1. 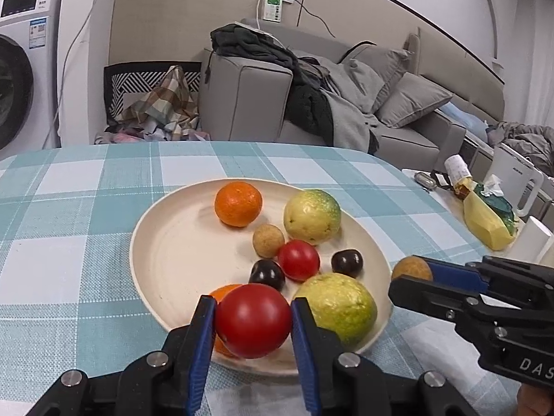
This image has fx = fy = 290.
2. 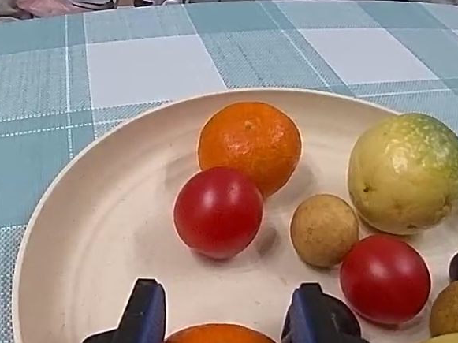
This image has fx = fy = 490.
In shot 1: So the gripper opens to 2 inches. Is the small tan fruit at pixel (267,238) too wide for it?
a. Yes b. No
b. No
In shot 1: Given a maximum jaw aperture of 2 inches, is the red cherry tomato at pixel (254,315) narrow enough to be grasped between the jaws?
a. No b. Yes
b. Yes
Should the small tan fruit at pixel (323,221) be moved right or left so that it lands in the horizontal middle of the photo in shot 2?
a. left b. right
a. left
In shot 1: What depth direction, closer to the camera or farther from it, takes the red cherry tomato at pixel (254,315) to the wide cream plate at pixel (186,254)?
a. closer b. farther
b. farther
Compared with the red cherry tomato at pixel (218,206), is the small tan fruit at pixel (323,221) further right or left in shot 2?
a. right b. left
a. right
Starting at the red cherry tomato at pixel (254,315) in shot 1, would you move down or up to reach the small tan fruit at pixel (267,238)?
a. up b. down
a. up
